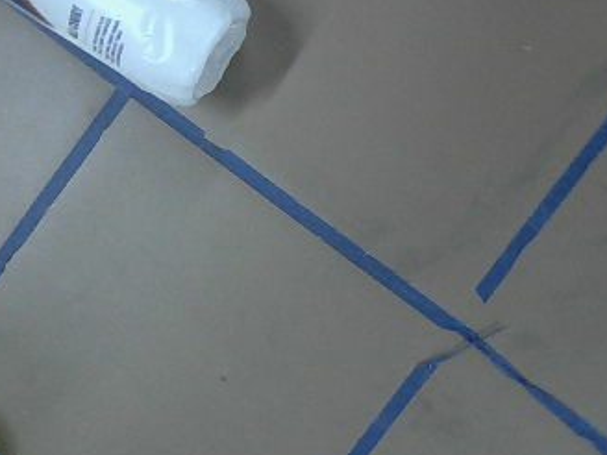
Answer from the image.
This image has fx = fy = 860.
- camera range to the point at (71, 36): 464 millimeters
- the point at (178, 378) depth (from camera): 532 millimeters
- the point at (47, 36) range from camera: 521 millimeters
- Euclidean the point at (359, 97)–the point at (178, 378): 203 millimeters
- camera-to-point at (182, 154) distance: 520 millimeters
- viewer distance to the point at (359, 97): 506 millimeters
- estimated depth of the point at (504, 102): 498 millimeters
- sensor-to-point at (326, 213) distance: 514 millimeters
